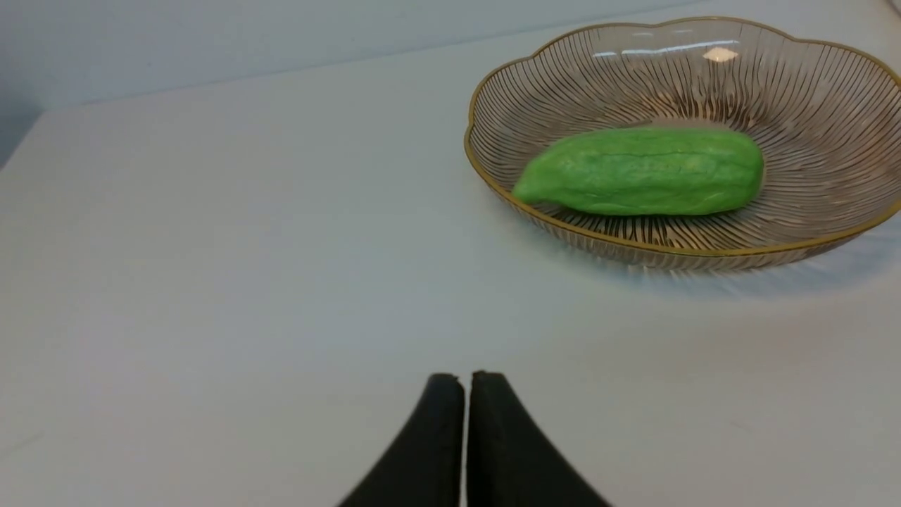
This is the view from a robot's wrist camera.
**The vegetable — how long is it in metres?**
0.120

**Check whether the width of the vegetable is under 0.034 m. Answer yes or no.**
No

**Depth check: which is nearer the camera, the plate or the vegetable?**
vegetable

